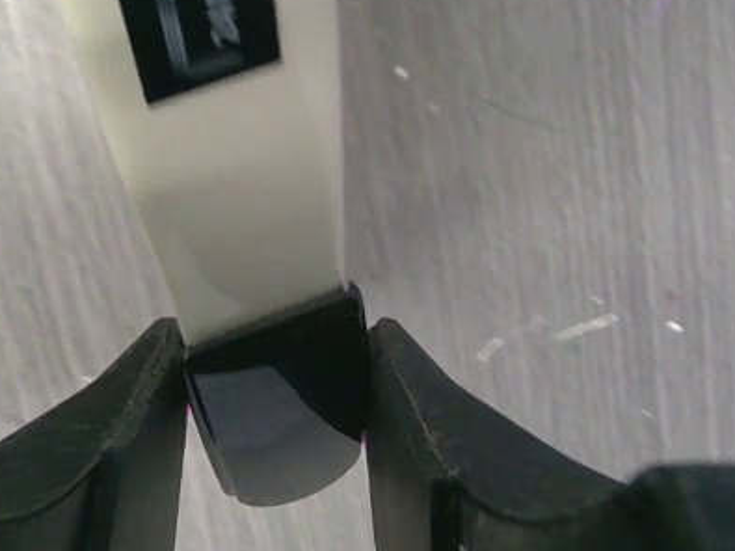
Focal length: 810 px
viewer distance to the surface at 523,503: 7 cm.
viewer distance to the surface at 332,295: 12 cm.
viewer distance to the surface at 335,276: 12 cm.
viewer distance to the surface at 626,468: 24 cm.
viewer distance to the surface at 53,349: 20 cm.
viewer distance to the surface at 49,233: 19 cm.
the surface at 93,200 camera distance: 19 cm.
